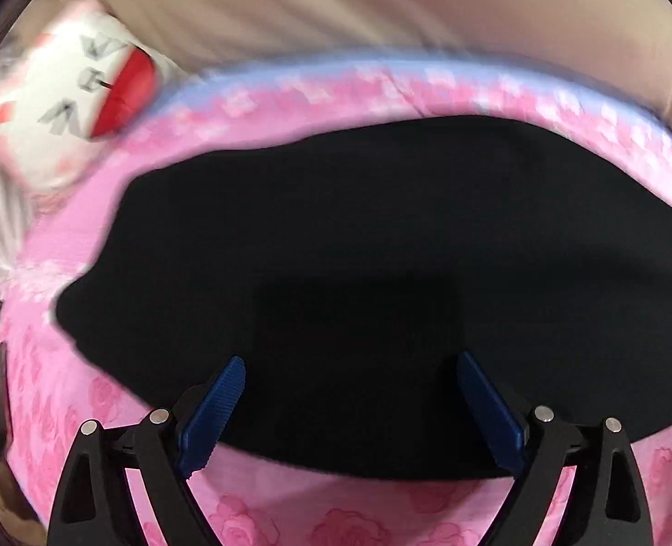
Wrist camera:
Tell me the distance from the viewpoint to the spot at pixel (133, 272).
around 152 mm
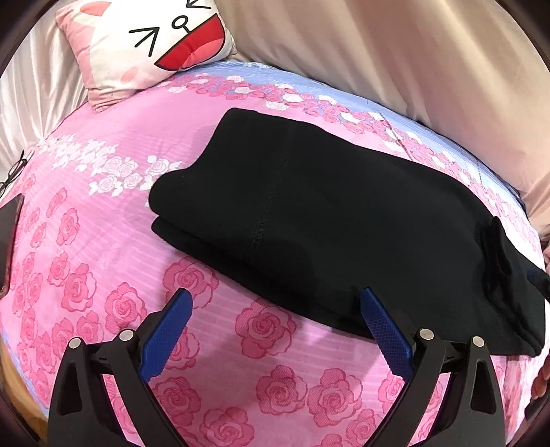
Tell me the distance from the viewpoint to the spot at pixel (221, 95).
around 287 mm
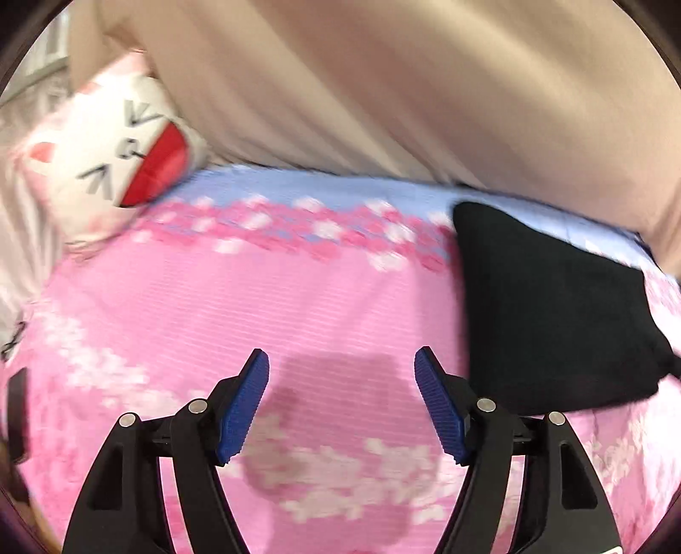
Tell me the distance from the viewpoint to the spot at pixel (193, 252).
around 305 mm
